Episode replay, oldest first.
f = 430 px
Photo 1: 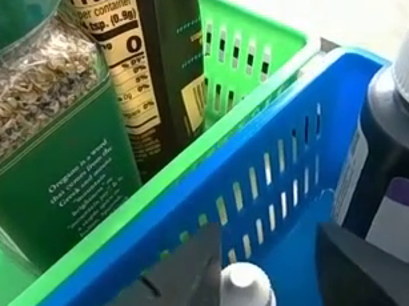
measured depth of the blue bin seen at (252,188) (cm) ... 13.1
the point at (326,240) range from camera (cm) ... 9.2
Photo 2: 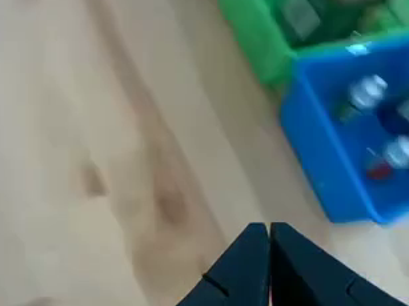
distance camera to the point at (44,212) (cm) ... 24.3
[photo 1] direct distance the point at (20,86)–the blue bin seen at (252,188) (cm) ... 7.0
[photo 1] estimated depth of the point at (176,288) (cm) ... 7.1
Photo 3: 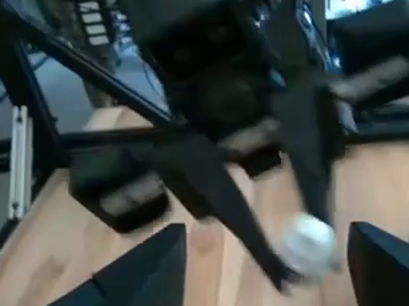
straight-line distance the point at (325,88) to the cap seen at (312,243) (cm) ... 7.4
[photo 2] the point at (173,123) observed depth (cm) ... 29.0
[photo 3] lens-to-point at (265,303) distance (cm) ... 39.8
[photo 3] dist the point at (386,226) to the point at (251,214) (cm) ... 32.5
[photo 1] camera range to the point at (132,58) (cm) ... 13.1
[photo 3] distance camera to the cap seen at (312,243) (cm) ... 15.0
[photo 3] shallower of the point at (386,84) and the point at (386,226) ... point at (386,84)
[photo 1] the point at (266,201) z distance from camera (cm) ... 14.0
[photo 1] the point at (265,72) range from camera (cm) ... 16.8
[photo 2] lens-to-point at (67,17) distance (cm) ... 29.8
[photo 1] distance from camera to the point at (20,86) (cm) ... 8.9
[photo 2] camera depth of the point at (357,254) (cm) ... 29.2
